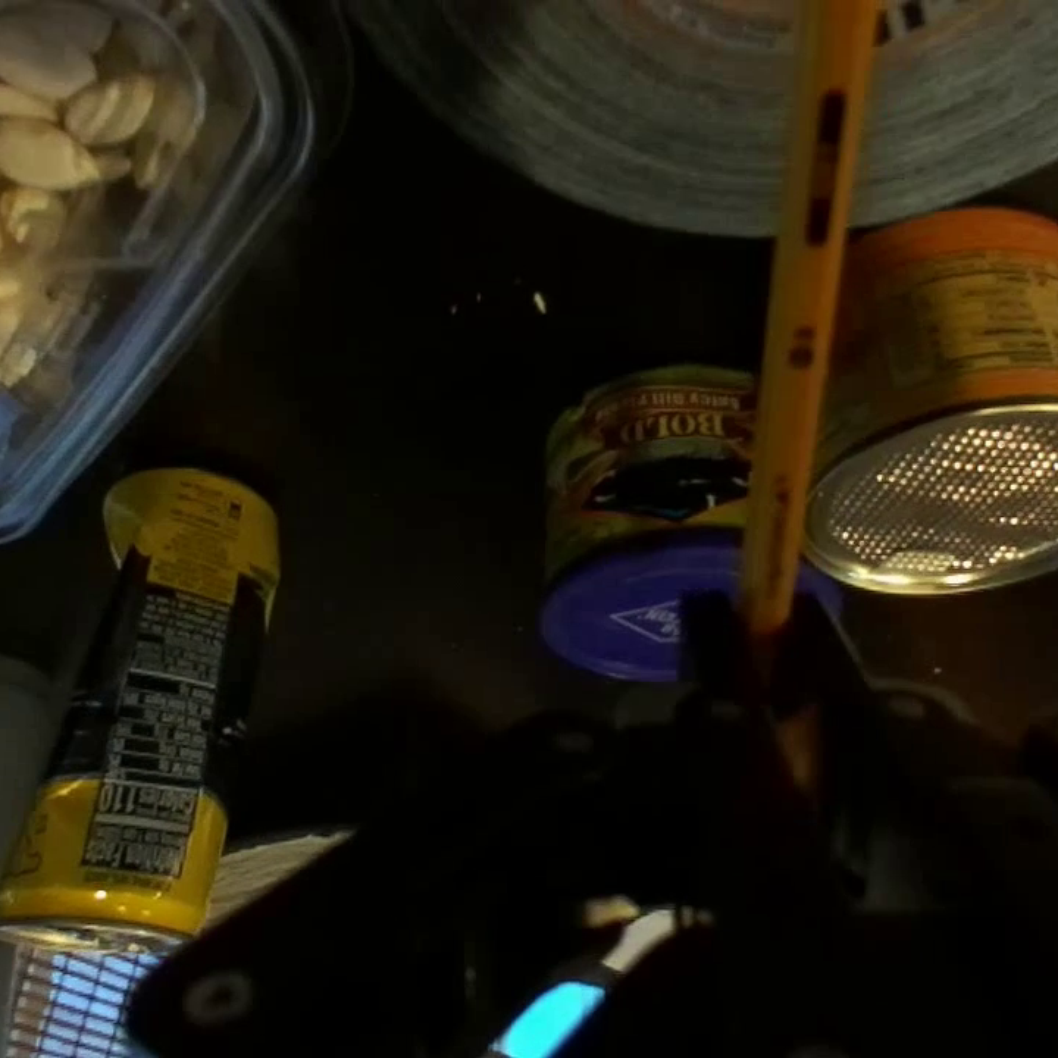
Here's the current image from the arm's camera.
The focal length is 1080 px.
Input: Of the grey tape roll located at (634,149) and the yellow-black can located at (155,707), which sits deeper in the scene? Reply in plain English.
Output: For the grey tape roll located at (634,149) versus the yellow-black can located at (155,707), the deeper object is the yellow-black can.
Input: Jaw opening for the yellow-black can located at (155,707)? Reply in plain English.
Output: The real width of the yellow-black can located at (155,707) is roughly 4.6cm.
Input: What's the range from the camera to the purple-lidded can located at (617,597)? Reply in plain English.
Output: The estimated depth of the purple-lidded can located at (617,597) from the camera is 29.7cm.
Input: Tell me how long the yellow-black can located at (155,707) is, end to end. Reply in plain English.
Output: Along its longest axis, the yellow-black can located at (155,707) measures 14.3cm.
